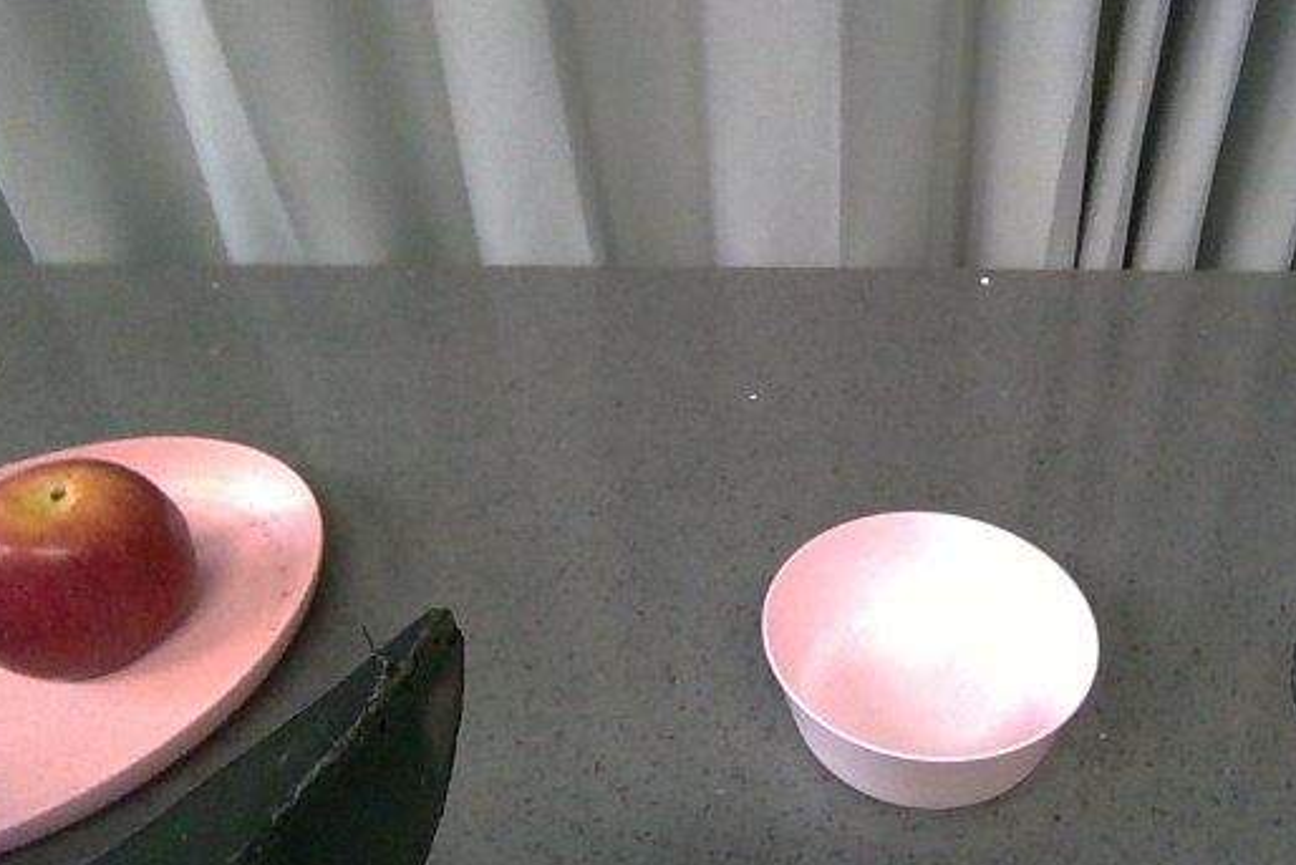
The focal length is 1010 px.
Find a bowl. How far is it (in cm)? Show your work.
Position in the image: (931, 641)
Edge pixels: (876, 514), (997, 792)
Size in pixels = √((997 - 876)² + (792 - 514)²) = 303 px
Real size ≈ 12.0 cm
Distance from the camera = focal length × real size / size in pixels = 1010 × 12.0 / 303 = 40.0 cm
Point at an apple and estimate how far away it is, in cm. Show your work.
Position in the image: (92, 553)
Edge pixels: (92, 460), (92, 677)
Size in pixels = 677 - 460 = 217 px
Real size ≈ 8.5 cm
Distance from the camera = focal length × real size / size in pixels = 1010 × 8.5 / 217 = 39.6 cm
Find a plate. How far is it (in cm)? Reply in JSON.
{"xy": [74, 747], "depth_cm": 36.2}
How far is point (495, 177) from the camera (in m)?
0.684
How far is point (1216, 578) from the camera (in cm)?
44.9
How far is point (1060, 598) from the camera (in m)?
0.385
